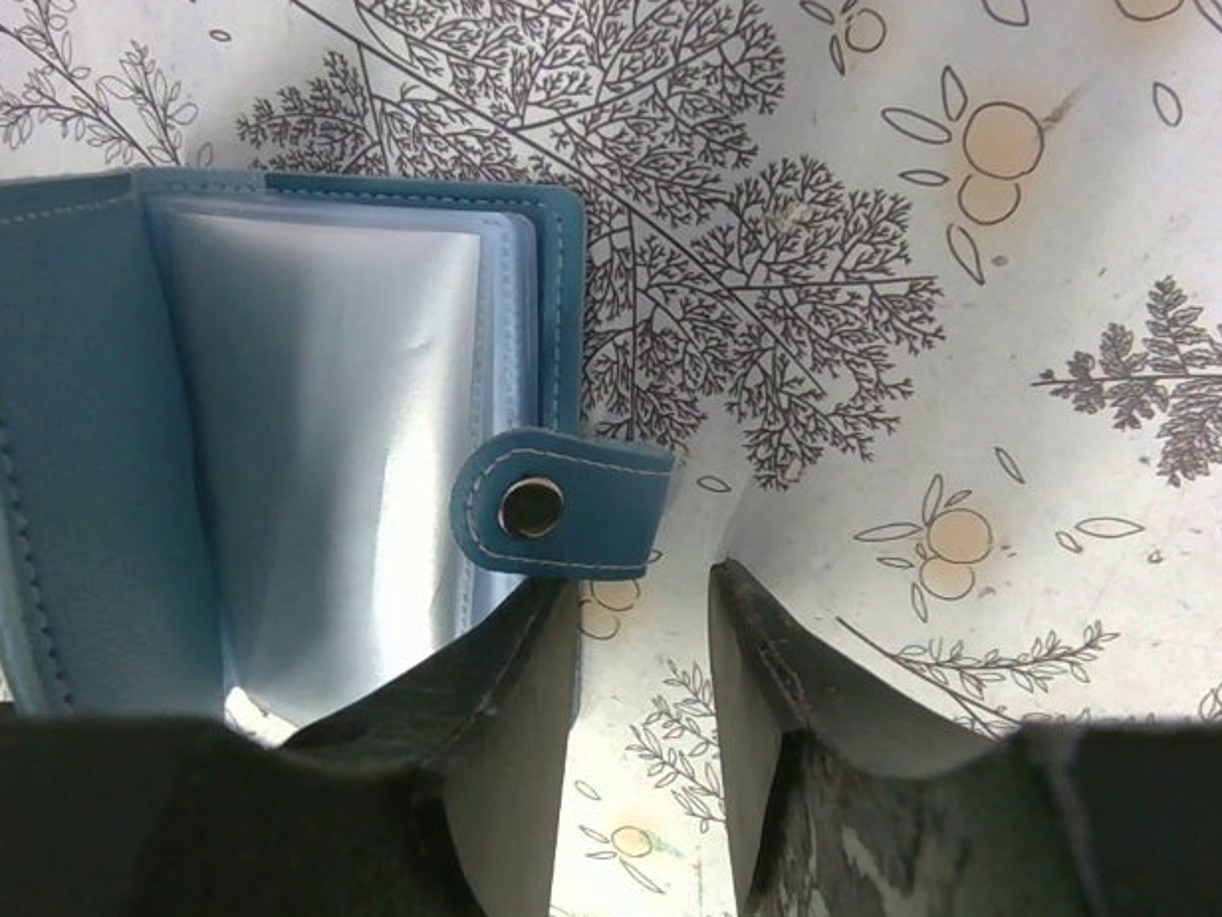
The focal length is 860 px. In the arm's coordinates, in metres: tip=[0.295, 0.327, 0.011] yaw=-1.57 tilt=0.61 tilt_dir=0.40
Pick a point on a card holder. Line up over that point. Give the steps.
Card holder: pixel (256, 356)
Going straight down, the gripper lands at: (650, 566)
Error right in the image ≈ -0.058 m
Error up in the image ≈ 0.040 m
Image right, in the arm's axes = (cos(yaw), sin(yaw)) = (cos(-1.57), sin(-1.57)) = (0.001, -1.000)
Image up, in the arm's axes = (-sin(yaw), cos(yaw)) = (1.000, 0.001)
Move = error right × image right + error up × image up = -0.058 × (0.001, -1.000) + 0.040 × (1.000, 0.001) = (0.040, 0.058) m
Goal = tip + move = (0.295, 0.327) + (0.040, 0.058) = (0.335, 0.385) m
Length of the move = √(0.040² + 0.058²) = 0.070 m
Lined up before moving (within 0.02 m)? 0.070 ≥ 0.02, so no
